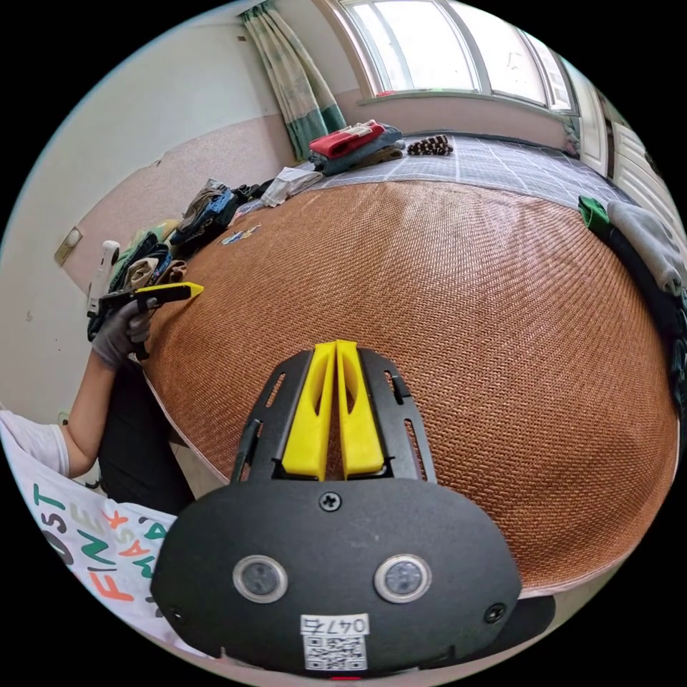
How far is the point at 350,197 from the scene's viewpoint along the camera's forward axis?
46.7 centimetres

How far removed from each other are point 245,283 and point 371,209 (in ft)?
1.051

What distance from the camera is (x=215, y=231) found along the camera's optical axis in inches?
26.26

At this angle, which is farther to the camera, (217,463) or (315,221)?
(315,221)

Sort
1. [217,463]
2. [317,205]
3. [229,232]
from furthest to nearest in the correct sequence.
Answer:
[229,232], [317,205], [217,463]

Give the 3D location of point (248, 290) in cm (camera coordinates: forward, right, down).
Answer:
(33.6, -17.7, -11.6)

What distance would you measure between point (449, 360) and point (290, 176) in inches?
36.82

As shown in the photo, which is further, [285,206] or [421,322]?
[285,206]

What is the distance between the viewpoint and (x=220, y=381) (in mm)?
239

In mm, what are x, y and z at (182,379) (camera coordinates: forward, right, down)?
(265, -265, 42)

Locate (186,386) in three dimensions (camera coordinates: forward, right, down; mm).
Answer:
(256, -248, 50)

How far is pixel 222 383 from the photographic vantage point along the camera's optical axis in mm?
235

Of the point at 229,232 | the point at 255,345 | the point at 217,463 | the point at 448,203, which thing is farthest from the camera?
the point at 229,232

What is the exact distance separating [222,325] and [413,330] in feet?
0.968

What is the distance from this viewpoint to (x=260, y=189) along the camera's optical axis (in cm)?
86.0

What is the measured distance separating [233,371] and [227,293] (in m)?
0.207

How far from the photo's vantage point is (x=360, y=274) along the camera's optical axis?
27.3cm

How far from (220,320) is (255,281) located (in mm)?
97

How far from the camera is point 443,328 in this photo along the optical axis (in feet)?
0.631

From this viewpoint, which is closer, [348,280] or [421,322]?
[421,322]

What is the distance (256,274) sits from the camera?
0.359m

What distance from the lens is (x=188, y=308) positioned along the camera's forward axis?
385mm

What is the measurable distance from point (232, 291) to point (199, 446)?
0.287m
